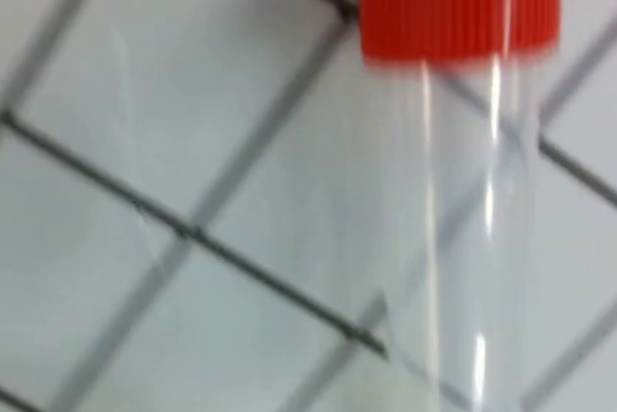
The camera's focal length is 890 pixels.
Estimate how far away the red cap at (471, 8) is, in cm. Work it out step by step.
Real span ≈ 3.1 cm
Edges: (360, 8), (560, 8)
Span in the image = 560 - 360 = 200 px
Depth = focal length × real span / span in the image = 890 × 3.1 / 200 = 13.8 cm
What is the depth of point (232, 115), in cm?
16.3
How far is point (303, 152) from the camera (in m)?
0.166
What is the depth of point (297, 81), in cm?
16.2
